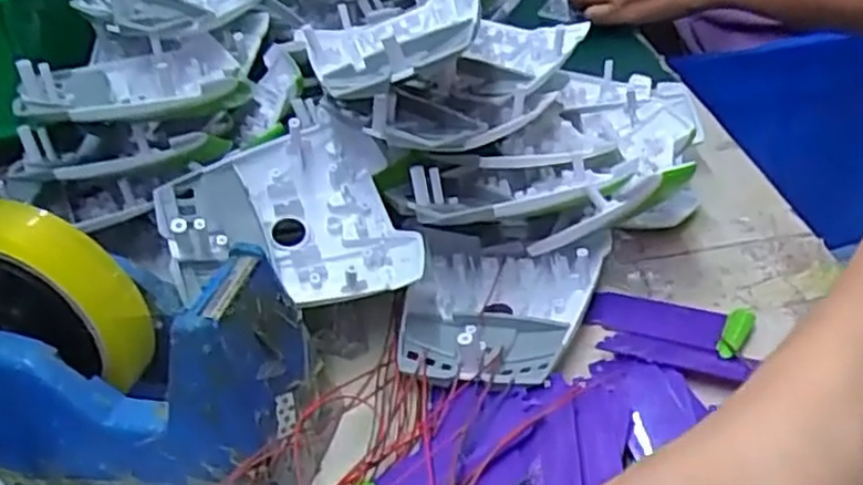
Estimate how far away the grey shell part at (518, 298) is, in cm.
37.2
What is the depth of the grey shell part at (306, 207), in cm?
36.8
